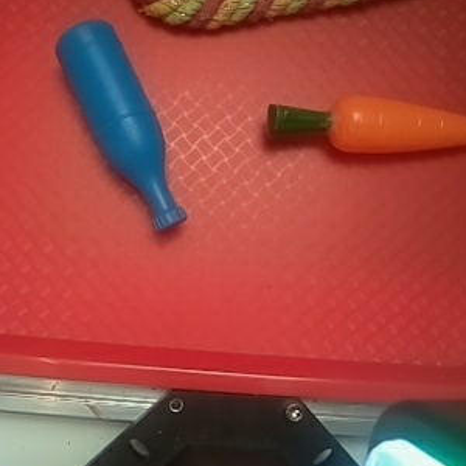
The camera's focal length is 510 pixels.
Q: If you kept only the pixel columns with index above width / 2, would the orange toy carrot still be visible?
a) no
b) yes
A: b)
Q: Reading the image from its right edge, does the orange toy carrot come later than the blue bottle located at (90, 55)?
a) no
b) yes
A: a)
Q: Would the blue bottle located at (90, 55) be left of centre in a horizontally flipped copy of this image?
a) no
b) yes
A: a)
